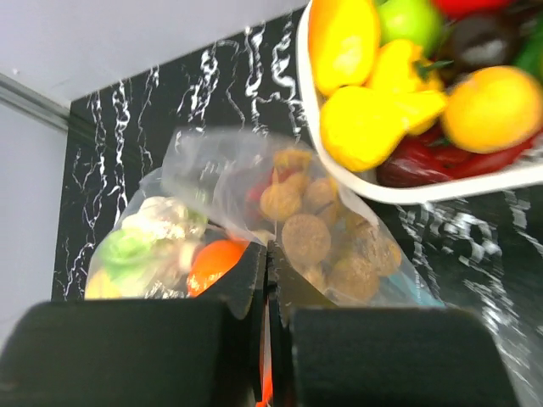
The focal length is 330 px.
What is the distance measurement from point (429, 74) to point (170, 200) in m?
0.257

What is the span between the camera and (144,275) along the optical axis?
0.968 ft

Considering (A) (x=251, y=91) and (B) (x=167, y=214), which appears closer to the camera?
(B) (x=167, y=214)

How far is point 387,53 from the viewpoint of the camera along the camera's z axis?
26.8cm

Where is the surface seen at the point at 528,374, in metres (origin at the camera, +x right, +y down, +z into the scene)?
(0.197, 0.130, 0.253)

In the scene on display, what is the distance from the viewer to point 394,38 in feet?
0.925

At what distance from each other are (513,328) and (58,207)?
1.930 feet

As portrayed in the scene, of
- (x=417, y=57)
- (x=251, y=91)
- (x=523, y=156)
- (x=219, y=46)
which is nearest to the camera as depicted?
(x=523, y=156)

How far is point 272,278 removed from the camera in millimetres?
99

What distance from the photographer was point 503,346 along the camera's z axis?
0.862ft

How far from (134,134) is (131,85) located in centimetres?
9.2

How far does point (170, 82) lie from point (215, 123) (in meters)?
0.117

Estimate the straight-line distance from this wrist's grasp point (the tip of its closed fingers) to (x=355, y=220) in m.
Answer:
0.120

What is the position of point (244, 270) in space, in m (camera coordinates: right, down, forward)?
(-0.009, 0.020, 0.104)

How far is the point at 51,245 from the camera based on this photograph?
0.493 meters

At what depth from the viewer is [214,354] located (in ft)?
0.111

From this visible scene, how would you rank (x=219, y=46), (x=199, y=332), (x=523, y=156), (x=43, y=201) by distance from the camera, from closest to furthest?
(x=199, y=332), (x=523, y=156), (x=219, y=46), (x=43, y=201)

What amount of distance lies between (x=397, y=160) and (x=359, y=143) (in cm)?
4.7

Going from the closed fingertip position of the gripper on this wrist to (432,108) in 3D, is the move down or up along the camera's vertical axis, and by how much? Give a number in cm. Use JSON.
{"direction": "up", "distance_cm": 8.9}

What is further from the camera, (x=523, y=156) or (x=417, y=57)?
(x=417, y=57)

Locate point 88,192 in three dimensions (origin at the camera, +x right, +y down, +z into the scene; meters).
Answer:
(-0.273, -0.022, 0.487)

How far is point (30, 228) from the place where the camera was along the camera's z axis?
0.492m

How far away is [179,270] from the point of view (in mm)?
310

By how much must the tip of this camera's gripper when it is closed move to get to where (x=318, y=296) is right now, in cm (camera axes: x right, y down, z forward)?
(1.4, 0.4, -6.2)

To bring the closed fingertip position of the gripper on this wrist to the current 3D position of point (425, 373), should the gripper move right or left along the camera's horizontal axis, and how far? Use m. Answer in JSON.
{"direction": "right", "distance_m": 0.017}

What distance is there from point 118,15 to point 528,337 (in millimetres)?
555

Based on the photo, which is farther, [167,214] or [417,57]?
[167,214]
